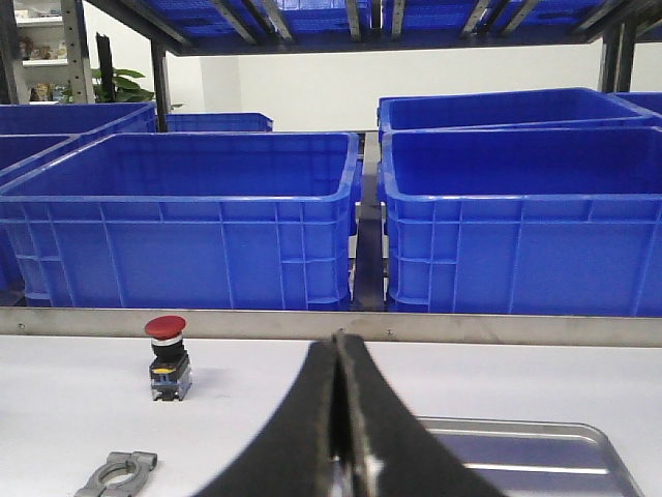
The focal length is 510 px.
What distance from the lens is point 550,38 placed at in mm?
2086

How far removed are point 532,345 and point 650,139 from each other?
411mm

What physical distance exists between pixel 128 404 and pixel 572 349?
475 mm

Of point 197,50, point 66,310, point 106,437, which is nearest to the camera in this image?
point 106,437

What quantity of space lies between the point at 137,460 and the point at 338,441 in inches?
14.71

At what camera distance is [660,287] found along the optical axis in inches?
22.04

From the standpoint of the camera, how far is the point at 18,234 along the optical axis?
61.2cm

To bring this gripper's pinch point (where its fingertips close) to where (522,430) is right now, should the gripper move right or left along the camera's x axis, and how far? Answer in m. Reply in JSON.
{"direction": "right", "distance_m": 0.162}

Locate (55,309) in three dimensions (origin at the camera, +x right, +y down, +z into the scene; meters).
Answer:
(-0.340, 0.090, 0.641)

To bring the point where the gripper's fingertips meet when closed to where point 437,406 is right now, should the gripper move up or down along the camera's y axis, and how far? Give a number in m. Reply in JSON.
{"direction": "down", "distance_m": 0.128}

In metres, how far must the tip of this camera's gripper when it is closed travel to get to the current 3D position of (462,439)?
0.361

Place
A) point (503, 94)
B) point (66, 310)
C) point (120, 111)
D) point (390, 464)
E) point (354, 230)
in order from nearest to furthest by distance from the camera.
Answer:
1. point (390, 464)
2. point (66, 310)
3. point (354, 230)
4. point (503, 94)
5. point (120, 111)

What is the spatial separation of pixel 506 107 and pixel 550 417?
76.7 cm

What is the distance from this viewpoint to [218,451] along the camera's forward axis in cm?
42.9

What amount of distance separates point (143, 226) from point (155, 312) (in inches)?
4.39

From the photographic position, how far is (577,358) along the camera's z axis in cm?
55.7

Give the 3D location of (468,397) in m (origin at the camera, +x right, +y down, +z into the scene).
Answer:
(0.136, 0.155, 0.496)

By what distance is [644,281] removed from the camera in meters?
0.556

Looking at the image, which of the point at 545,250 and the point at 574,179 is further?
the point at 574,179

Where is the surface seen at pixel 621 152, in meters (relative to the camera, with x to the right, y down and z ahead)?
(0.451, -0.129, 0.789)

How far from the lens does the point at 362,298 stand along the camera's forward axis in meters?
0.624

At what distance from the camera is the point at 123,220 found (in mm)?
587

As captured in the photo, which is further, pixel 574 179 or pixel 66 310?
pixel 574 179

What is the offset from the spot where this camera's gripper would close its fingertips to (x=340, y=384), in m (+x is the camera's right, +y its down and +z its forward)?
(-0.001, -0.006, -0.025)

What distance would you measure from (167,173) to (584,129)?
67.6cm

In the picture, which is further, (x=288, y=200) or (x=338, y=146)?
(x=338, y=146)

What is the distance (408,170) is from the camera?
2.737ft
